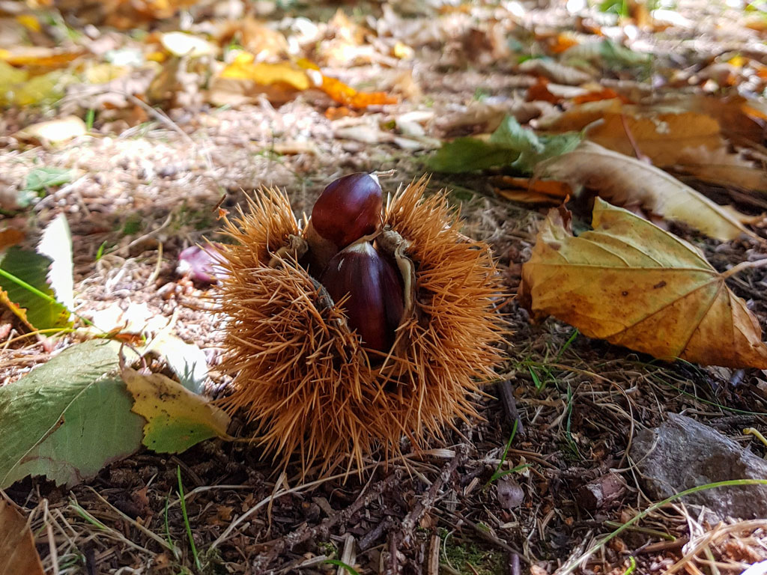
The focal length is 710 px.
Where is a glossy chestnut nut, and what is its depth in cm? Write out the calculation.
Location: (366, 293)
Opposite edges: (348, 247), (390, 348)
Span in the image = √((390 - 348)² + (348 - 247)²) = 109 px
Real span ≈ 2.9 cm
Distance from the camera = focal length × real span / span in the image = 710 × 2.9 / 109 = 18.9 cm
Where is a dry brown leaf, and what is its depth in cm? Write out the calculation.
Location: (640, 189)
Opposite edges: (544, 161), (754, 236)
Span in the image = √((754 - 544)² + (236 - 161)²) = 223 px
Real span ≈ 8.9 cm
Distance from the camera = focal length × real span / span in the image = 710 × 8.9 / 223 = 28.3 cm
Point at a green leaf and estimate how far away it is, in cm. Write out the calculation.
Location: (502, 150)
Opposite edges: (426, 160), (581, 138)
Span in the image = √((581 - 426)² + (160 - 138)²) = 157 px
Real span ≈ 6.8 cm
Distance from the camera = focal length × real span / span in the image = 710 × 6.8 / 157 = 30.8 cm
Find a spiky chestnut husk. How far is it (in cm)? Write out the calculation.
Location: (332, 359)
Opposite edges: (226, 350), (498, 320)
Span in the image = √((498 - 226)² + (350 - 320)²) = 274 px
Real span ≈ 7.5 cm
Distance from the camera = focal length × real span / span in the image = 710 × 7.5 / 274 = 19.4 cm
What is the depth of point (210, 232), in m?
0.29
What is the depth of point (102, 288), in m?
0.27
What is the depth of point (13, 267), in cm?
24.0
